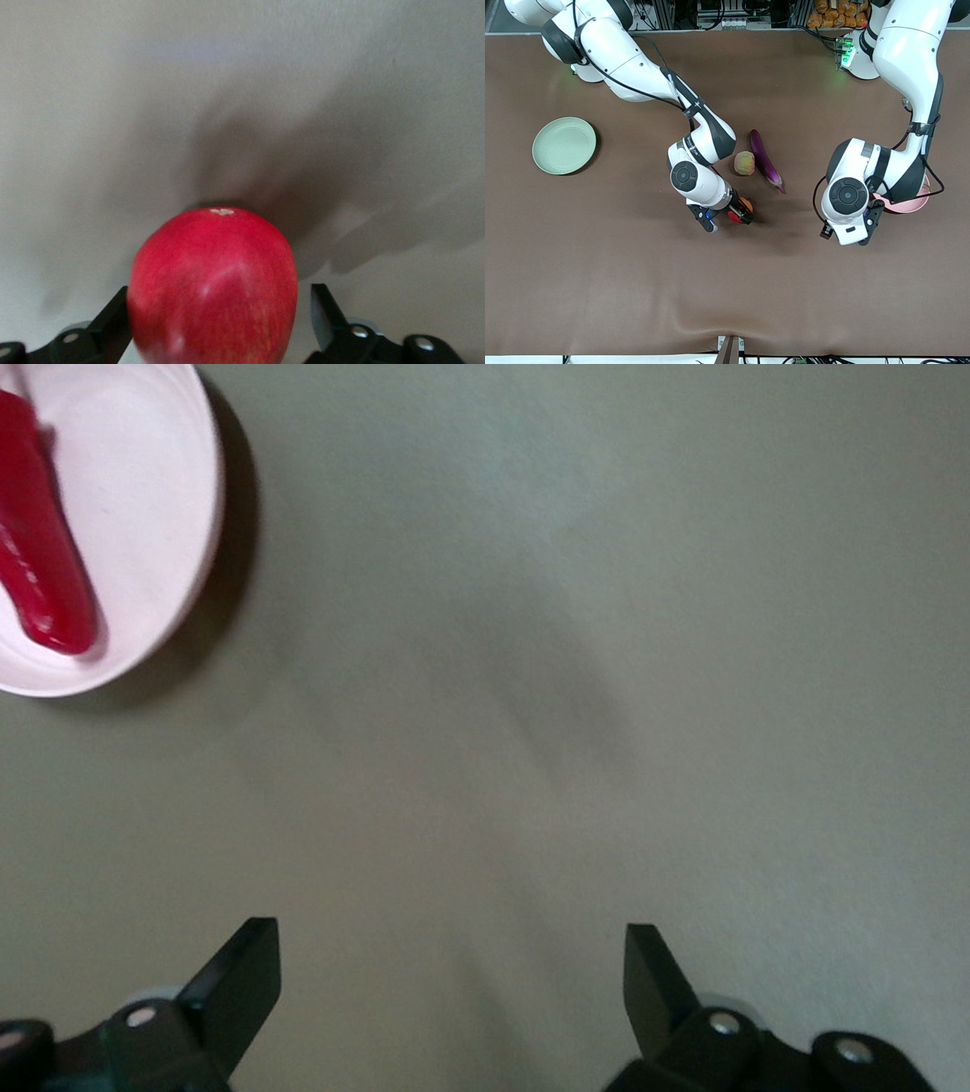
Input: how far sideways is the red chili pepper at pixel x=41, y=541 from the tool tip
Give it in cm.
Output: left by 20.6 cm
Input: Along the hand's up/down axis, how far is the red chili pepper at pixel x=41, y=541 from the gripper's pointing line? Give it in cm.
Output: up by 14.5 cm
